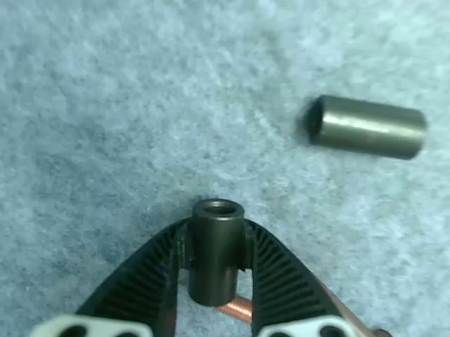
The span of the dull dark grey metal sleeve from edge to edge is 1.6 cm.
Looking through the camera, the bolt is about 14.0 cm away.
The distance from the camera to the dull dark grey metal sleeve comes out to 10.7 cm.
